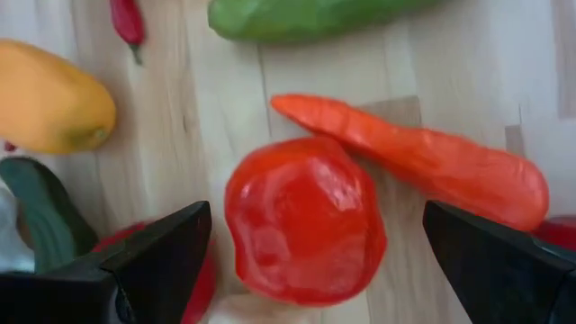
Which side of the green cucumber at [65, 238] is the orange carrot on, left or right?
right
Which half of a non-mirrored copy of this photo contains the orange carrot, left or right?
right
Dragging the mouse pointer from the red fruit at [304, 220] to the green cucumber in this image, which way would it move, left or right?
left
